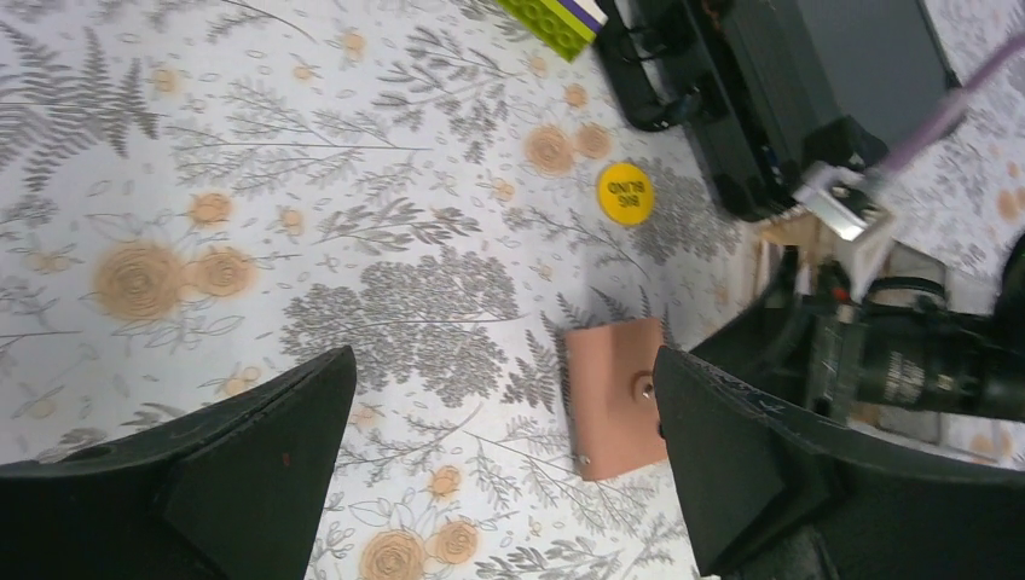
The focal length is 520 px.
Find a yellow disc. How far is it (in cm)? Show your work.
Position in the image: (624, 184)
Edge pixels: (626, 163), (626, 225)
Apparent size = 225 - 163 = 62 px
True size ≈ 5.0 cm
Distance = focal length × true size / apparent size = 520 × 5.0 / 62 = 41.9 cm
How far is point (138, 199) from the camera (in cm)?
29.3
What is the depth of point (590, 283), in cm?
39.5
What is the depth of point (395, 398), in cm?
33.1
